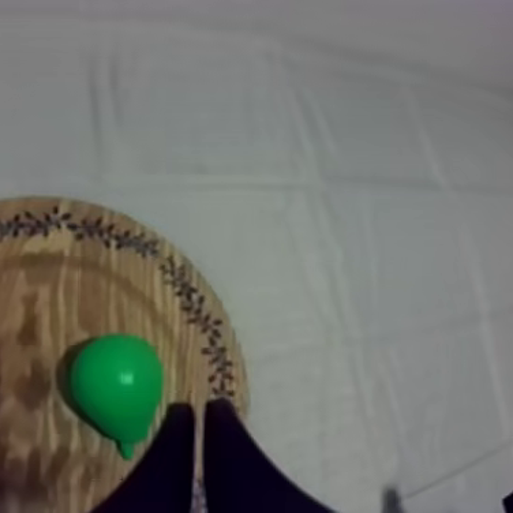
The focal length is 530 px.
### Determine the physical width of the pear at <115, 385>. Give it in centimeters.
Approximately 8.3cm.

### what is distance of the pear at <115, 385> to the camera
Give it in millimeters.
It's about 394mm away.

